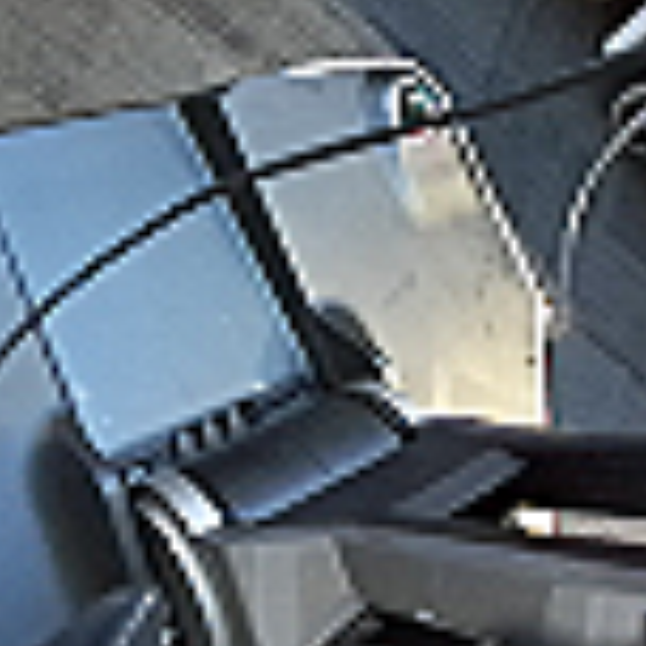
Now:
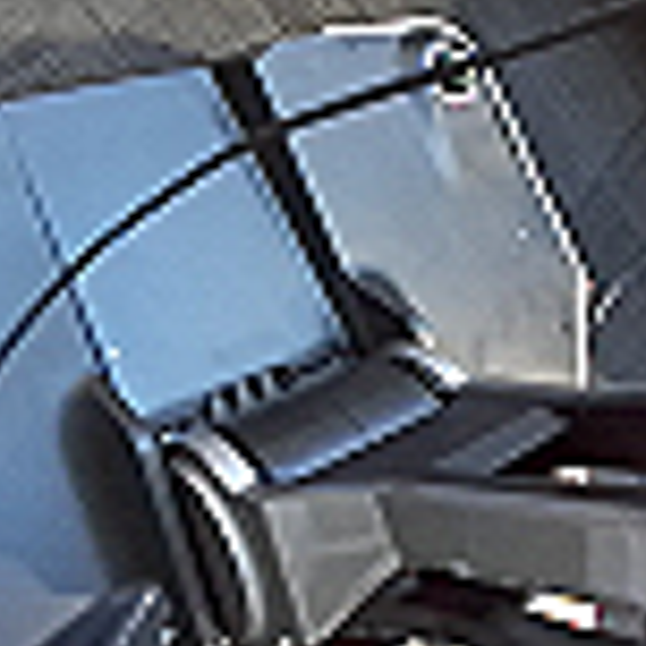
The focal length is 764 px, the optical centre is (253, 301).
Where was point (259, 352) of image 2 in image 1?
[225, 387]
